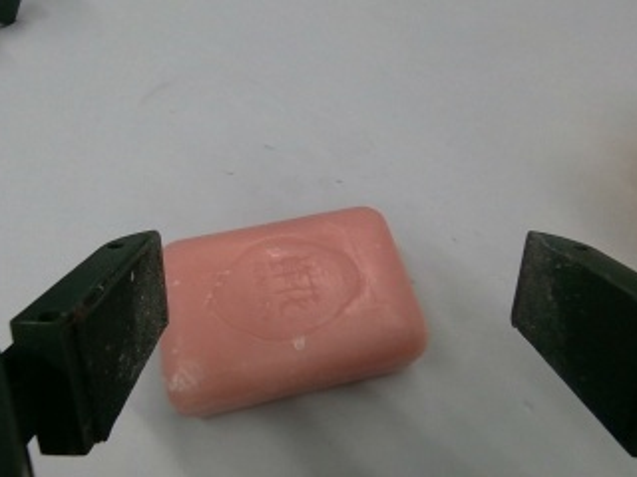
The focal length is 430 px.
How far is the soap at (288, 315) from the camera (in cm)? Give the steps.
Physical size ≈ 5.4 cm
Edge pixels: (270, 222), (303, 392)
Size in pixels = sqrt((303 - 270)^2 + (392 - 222)^2) = 173 px
Depth = focal length * physical size / size in pixels = 430 * 5.4 / 173 = 13.4 cm
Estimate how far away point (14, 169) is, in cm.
19.3
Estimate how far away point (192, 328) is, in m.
0.127
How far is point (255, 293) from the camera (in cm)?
13.0
